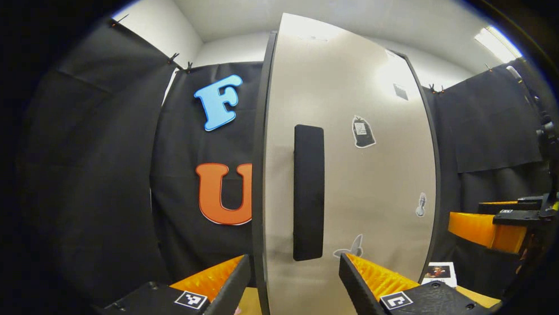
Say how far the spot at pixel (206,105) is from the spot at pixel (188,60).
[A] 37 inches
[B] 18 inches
B

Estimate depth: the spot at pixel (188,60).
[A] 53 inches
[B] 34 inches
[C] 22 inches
B

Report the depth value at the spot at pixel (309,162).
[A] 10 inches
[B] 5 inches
A

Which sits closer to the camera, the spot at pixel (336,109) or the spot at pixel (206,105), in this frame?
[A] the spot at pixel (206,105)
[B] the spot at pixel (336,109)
B

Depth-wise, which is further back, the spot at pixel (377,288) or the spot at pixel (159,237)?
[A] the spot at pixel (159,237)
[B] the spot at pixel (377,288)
A

